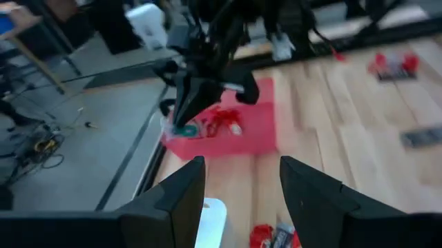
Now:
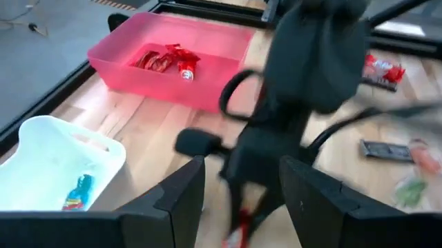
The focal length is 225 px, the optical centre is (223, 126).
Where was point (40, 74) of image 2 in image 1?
[103, 160]
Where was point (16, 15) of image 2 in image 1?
[73, 120]
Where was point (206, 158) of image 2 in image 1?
[276, 190]
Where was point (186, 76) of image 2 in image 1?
[236, 130]
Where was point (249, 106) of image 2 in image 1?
[293, 136]
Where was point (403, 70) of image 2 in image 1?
[416, 56]
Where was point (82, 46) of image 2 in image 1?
[127, 125]
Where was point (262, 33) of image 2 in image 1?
[277, 70]
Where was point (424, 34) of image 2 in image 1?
[425, 15]
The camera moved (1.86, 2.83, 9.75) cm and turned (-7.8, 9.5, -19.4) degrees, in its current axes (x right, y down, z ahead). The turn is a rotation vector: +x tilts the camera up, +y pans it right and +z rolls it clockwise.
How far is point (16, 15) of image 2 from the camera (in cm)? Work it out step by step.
Match in image 1: (73, 120)
Lens distortion: small
With the camera's turn undone = (73, 120) rotated by (7.8, -9.5, 19.4) degrees = (25, 21)
Shift in x = 25 - 16 = 9 px, too small to triangulate
Depth by eye: about 228.2 cm
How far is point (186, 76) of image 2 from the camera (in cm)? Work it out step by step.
Match in image 1: (236, 130)
Lens distortion: small
With the camera's turn undone = (236, 130) rotated by (7.8, -9.5, 19.4) degrees = (202, 98)
Shift in y = 98 - 76 = 22 px
Pixels from centre = 98 - 126 = -28 px
Depth = (focal length * move down - pixels from centre * move ahead) / shift = (225 * 2.83 - (-28) * 9.75) / 22 = (636.75 - (-273)) / 22 = 909.75 / 22 = 41.4 cm
